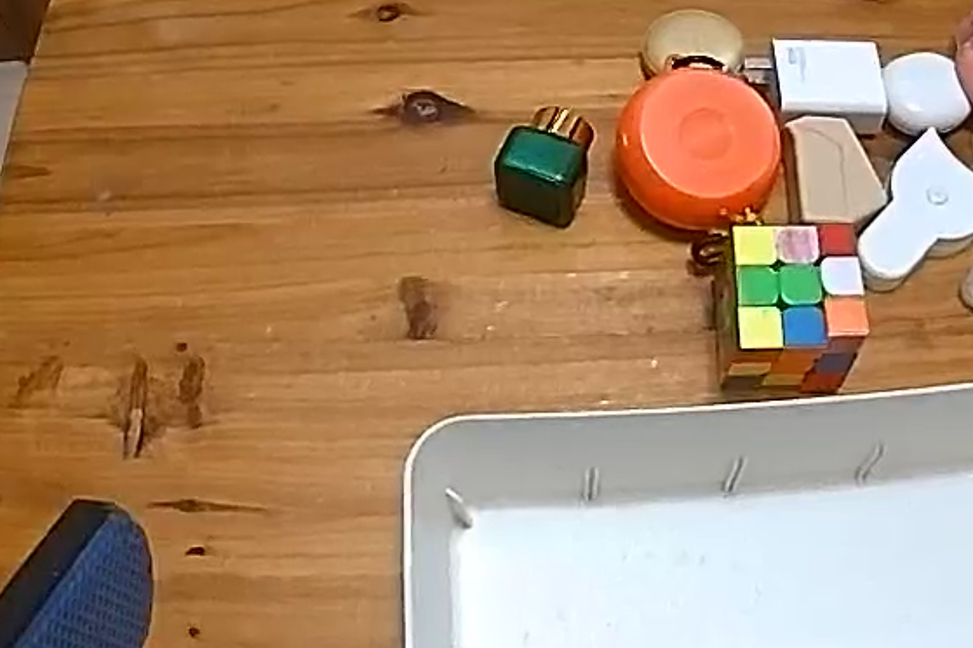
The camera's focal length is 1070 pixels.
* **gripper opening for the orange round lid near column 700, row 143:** 7.5 cm
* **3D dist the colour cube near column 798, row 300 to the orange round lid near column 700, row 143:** 9.1 cm
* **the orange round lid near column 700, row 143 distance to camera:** 47.4 cm
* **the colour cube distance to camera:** 42.0 cm
